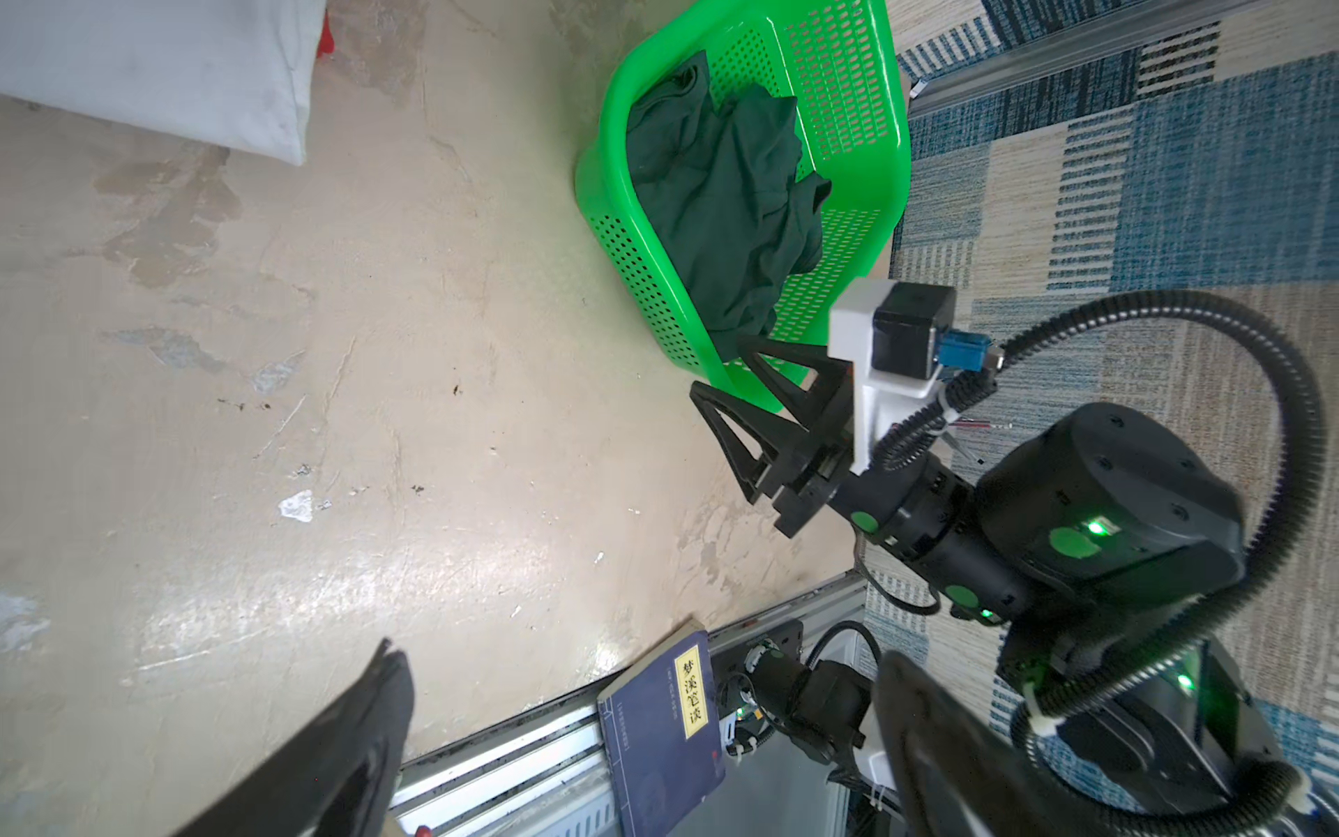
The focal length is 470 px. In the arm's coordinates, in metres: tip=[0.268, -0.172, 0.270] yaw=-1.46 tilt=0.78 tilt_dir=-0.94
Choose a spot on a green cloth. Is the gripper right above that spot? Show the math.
Green cloth: pixel (732, 213)
Going straight down, the gripper lands at: (366, 457)
Error right in the picture ≈ 0.288 m
Error up in the picture ≈ 0.175 m
Picture right, in the arm's axes = (cos(yaw), sin(yaw)) = (cos(-1.46), sin(-1.46)) = (0.111, -0.994)
Picture up, in the arm's axes = (-sin(yaw), cos(yaw)) = (0.994, 0.111)
Move = error right × picture right + error up × picture up = 0.288 × (0.111, -0.994) + 0.175 × (0.994, 0.111) = (0.206, -0.267) m
New position = tip + move = (0.268, -0.172) + (0.206, -0.267) = (0.474, -0.439) m
Length of the move = √(0.206² + (-0.267)²) = 0.337 m
Lined up (within 0.02 m)? 0.337 ≥ 0.02, so no
